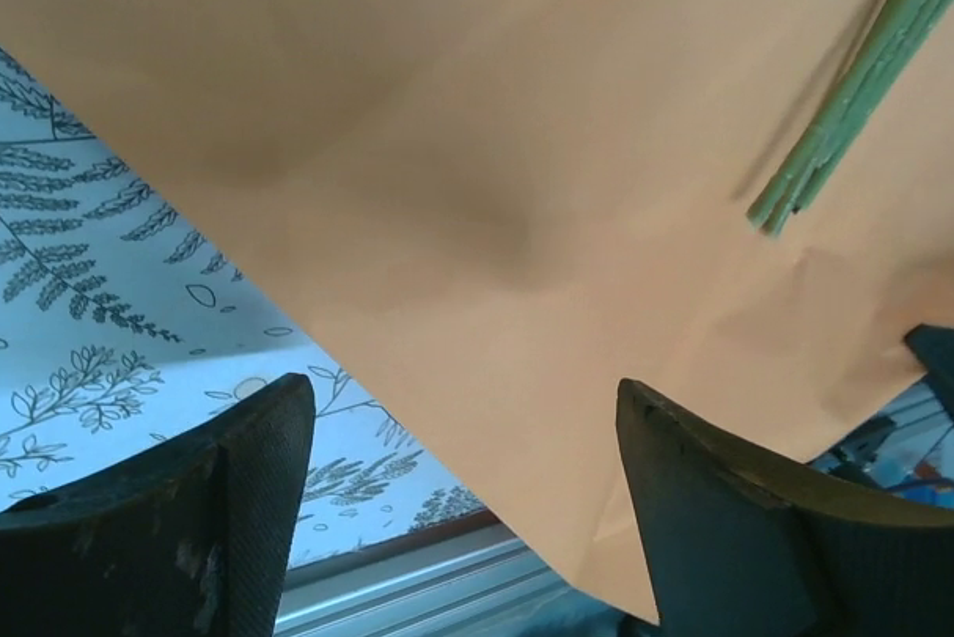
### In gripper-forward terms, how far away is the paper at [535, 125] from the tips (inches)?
2.2

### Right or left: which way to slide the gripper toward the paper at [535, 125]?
right

